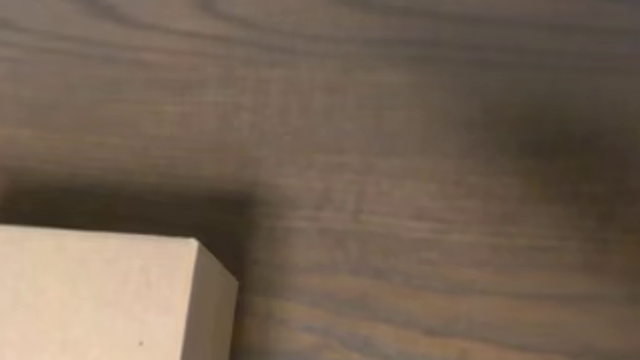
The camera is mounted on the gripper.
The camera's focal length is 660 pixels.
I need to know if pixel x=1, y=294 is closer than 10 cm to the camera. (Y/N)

N

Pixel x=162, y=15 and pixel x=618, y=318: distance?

35.2 cm

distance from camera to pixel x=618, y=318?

37.5 cm

